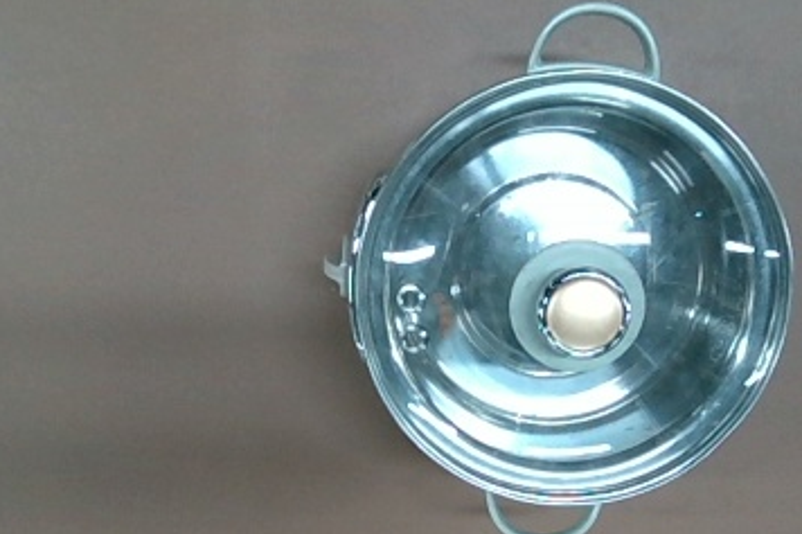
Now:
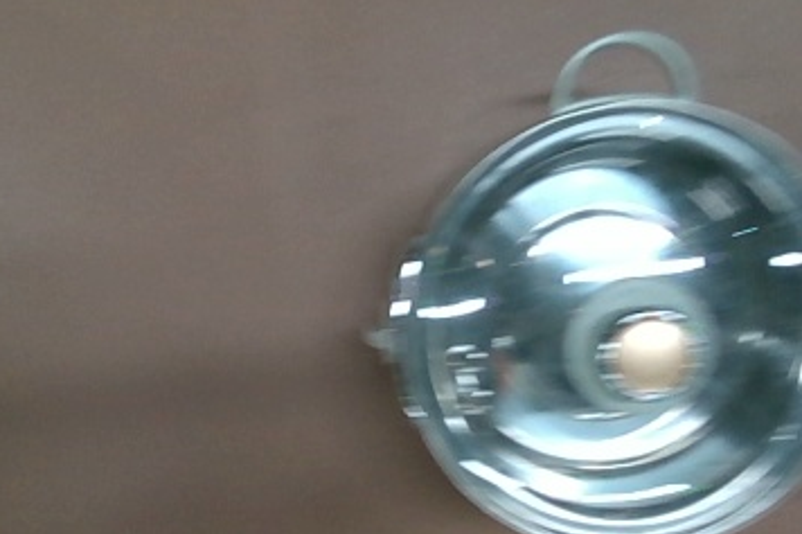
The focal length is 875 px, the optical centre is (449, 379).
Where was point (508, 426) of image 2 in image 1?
[448, 371]
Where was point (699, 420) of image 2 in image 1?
[629, 386]
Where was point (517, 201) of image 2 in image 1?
[482, 156]
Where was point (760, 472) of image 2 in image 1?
[681, 441]
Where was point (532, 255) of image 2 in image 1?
[489, 210]
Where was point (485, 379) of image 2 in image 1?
[424, 319]
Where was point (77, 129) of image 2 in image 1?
[62, 30]
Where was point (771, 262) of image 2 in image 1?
[726, 246]
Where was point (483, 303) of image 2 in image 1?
[437, 249]
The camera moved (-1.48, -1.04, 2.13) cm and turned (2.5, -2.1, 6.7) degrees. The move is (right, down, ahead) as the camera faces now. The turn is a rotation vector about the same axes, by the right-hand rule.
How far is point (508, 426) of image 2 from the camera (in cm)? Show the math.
In image 1: (448, 371)
Lens distortion: small
With the camera's turn undone = (448, 371) rotated by (-2.5, 2.1, -6.7) degrees = (481, 407)
Shift in x = 481 − 508 = -27 px
Pixels from centre = 481 − 449 = 32 px
Depth = (focal length × move right − pixels from centre × move ahead) ÷ shift = (875 × (-1.48) − 32 × 2.13) ÷ (-27) = (-1295 − 68.16) ÷ (-27) = -1363.16 ÷ (-27) = 50.5 cm
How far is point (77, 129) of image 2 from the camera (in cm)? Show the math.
In image 1: (62, 30)
Lens distortion: small
With the camera's turn undone = (62, 30) rotated by (-2.5, 2.1, -6.7) degrees = (71, 122)
Shift in y = 122 − 129 = -7 px, too small to triangulate
Depth by eye ≈ 57.2 cm
